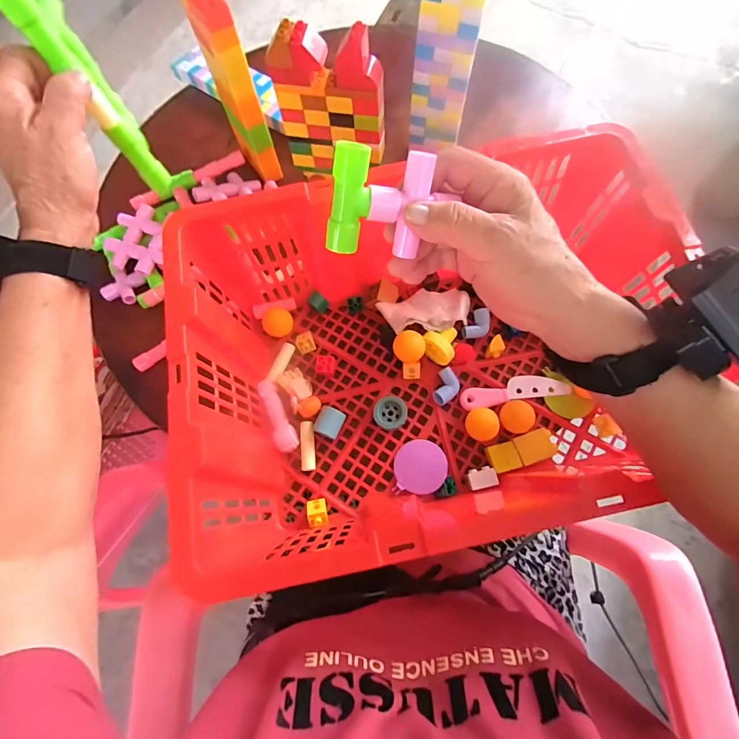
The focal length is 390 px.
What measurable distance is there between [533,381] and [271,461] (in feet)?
1.042

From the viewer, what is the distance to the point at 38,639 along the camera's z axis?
0.208 m

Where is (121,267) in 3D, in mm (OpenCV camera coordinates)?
(-335, -138, 532)

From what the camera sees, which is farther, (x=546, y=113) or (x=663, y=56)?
(x=663, y=56)

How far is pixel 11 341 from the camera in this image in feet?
0.792

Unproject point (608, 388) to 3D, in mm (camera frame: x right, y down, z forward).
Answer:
(145, 12, 239)

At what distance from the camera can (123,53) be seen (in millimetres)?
1414

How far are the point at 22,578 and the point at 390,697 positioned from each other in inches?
8.71

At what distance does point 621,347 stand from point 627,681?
57.2 cm

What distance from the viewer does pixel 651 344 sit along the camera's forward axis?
216 millimetres

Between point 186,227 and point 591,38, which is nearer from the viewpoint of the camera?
point 186,227

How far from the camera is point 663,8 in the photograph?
1372 mm

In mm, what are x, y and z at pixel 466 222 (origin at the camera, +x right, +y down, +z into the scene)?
(53, -80, 214)

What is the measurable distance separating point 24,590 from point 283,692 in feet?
0.525

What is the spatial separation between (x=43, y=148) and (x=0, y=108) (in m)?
0.028

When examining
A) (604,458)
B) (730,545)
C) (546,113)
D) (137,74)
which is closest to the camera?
(730,545)

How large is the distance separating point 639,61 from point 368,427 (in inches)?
65.95

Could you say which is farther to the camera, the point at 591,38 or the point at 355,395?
the point at 591,38

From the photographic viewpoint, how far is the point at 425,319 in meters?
0.463

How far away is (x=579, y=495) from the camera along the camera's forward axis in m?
0.283

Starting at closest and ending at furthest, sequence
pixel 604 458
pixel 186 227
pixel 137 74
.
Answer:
pixel 186 227 → pixel 604 458 → pixel 137 74

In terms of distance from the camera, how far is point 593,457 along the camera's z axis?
43.3 cm

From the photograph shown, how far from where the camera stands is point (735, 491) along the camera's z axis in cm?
22.6
